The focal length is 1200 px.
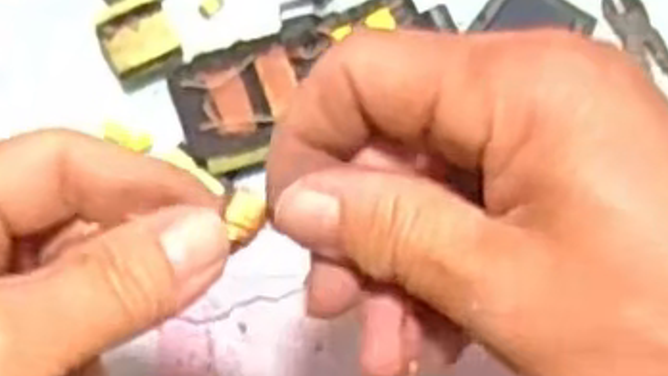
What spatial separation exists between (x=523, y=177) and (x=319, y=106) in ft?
0.163

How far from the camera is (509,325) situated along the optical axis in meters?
0.233

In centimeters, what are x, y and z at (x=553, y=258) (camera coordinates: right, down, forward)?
(4.2, 1.3, 22.8)

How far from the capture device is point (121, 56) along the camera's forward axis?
0.472 meters

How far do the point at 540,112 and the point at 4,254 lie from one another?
11.9 cm

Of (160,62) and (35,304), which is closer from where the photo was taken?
(35,304)

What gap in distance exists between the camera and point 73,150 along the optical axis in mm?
263

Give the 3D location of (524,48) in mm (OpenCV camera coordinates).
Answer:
(38, -28, 239)

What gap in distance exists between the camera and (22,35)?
498 millimetres

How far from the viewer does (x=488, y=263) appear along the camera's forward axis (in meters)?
0.235

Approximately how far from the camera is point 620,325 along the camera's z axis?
0.734ft

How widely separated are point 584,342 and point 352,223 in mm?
55

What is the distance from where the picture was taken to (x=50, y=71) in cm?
49.3

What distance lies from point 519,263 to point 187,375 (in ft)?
0.814

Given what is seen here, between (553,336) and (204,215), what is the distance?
79mm

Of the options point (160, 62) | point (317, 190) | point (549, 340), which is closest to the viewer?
point (549, 340)

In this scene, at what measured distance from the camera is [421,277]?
0.810ft

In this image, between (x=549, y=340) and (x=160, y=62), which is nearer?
(x=549, y=340)

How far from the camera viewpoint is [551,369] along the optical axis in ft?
0.760

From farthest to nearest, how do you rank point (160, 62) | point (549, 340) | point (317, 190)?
point (160, 62) → point (317, 190) → point (549, 340)

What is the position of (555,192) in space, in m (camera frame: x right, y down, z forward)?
(0.042, 0.001, 0.228)
